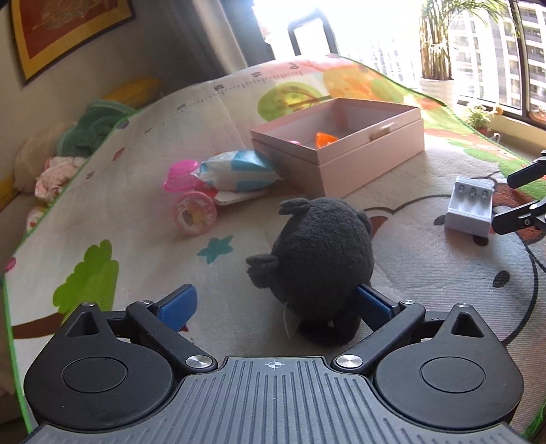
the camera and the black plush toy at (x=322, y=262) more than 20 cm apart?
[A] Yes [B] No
[B] No

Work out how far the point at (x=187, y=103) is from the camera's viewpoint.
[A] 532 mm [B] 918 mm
[A] 532 mm

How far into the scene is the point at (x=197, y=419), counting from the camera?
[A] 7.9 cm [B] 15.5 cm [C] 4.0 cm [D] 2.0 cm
[C] 4.0 cm

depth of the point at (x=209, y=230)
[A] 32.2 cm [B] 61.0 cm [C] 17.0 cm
[A] 32.2 cm

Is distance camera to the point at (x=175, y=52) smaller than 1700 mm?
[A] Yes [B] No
[A] Yes

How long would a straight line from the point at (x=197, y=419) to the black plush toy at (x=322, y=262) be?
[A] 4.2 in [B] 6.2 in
[A] 4.2 in

